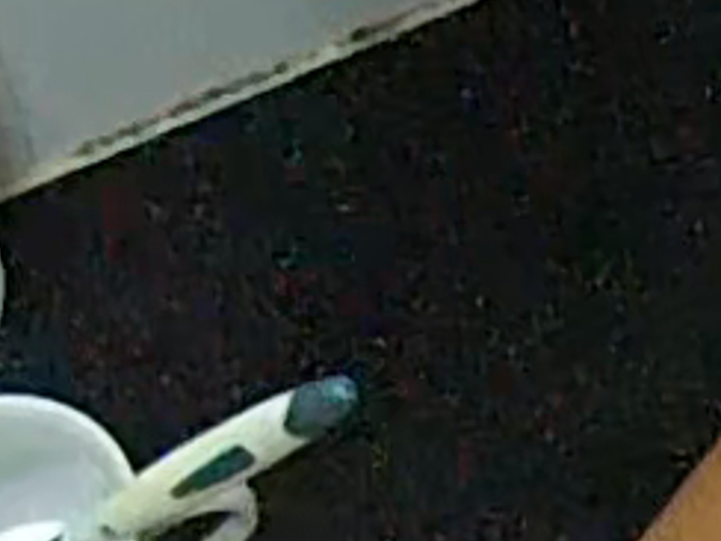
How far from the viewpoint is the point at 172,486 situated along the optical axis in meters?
0.403

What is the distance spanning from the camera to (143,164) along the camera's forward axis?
1.969ft

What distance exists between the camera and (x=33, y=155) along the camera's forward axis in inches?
22.69

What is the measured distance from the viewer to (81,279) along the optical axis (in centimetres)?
57.8

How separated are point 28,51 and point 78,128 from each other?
4.2 cm

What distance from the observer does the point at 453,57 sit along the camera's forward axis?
0.641m

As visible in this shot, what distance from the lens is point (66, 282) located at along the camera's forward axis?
57.6 cm

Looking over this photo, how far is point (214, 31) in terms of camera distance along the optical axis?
59.2cm

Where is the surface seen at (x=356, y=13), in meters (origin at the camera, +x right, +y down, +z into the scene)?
(-0.002, -0.096, 0.618)

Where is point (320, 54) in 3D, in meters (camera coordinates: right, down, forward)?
(-0.015, -0.081, 0.622)

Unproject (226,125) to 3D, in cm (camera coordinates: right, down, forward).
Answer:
(-5.0, -5.4, 61.5)

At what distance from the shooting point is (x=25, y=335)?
0.560 meters

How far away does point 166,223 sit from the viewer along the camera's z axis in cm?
59.8

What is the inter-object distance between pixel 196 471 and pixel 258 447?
0.93 inches

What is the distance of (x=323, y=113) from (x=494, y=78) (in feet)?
0.231
